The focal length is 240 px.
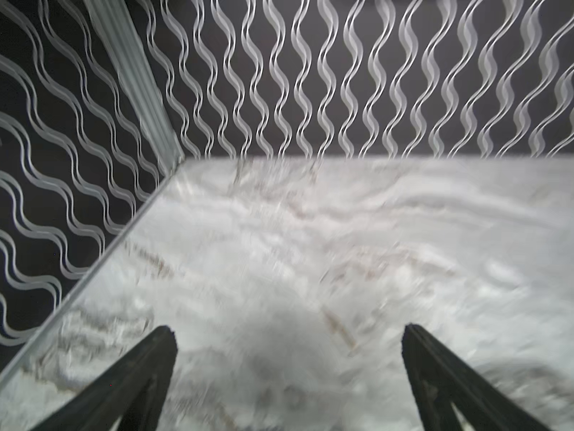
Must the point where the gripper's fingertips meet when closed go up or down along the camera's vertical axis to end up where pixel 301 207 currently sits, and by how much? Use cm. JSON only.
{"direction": "up", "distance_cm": 5.8}

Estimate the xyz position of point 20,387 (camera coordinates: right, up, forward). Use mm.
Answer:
(-237, -143, 224)

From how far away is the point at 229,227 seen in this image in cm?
34.1

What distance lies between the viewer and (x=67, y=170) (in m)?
0.30

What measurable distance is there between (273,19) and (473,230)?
0.40 metres

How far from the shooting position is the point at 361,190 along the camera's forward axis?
374 mm

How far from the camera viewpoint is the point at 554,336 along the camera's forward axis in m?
0.21

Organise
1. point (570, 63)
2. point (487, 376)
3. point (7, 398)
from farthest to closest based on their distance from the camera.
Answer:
1. point (570, 63)
2. point (7, 398)
3. point (487, 376)

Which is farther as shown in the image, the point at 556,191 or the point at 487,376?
the point at 556,191

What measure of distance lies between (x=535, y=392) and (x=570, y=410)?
0.02m

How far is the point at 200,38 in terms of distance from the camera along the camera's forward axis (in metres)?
0.40

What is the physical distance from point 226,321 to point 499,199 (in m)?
0.39

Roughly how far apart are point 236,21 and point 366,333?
44.8 cm

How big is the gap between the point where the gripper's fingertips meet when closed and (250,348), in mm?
150

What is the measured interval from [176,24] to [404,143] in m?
0.44

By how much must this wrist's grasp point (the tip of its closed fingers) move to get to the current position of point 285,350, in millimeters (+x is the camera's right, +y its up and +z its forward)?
(-2, -68, 125)

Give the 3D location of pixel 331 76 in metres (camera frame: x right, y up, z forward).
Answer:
(0.075, 0.220, 0.395)

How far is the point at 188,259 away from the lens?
1.008 ft

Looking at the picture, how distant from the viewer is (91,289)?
289 mm

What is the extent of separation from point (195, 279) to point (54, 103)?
0.26 meters

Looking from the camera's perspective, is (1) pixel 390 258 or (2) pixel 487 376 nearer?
(2) pixel 487 376

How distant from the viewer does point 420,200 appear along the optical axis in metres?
0.35

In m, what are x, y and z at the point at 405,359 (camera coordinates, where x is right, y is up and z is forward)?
(0.047, -0.053, 0.097)

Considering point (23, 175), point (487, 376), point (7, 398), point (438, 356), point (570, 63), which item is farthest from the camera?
point (570, 63)

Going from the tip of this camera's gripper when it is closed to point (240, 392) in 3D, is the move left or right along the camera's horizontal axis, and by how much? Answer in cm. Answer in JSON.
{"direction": "left", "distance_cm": 4.0}

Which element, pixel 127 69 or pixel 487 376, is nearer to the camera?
pixel 487 376

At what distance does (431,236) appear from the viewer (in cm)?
29.8
